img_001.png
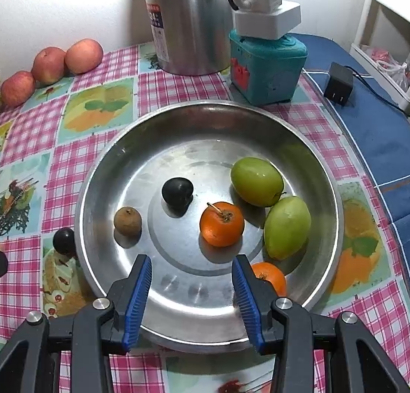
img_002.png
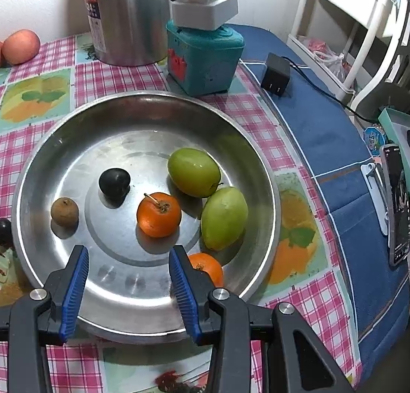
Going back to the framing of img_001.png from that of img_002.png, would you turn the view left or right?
left
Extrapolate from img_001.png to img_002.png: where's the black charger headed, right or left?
left
